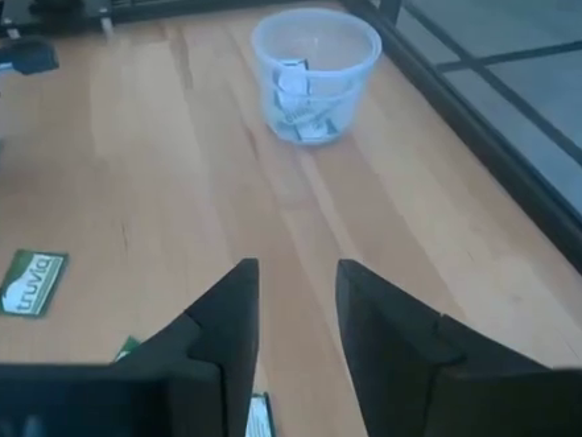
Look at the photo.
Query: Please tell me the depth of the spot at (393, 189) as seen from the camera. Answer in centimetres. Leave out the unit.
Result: 36.8
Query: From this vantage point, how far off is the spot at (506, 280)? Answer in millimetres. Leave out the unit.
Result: 318
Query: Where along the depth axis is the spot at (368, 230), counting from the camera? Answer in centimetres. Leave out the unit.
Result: 33.9
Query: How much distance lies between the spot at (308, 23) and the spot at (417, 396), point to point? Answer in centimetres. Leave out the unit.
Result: 38.2
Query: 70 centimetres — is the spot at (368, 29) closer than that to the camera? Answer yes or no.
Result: yes
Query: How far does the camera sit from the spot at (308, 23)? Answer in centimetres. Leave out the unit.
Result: 38.9
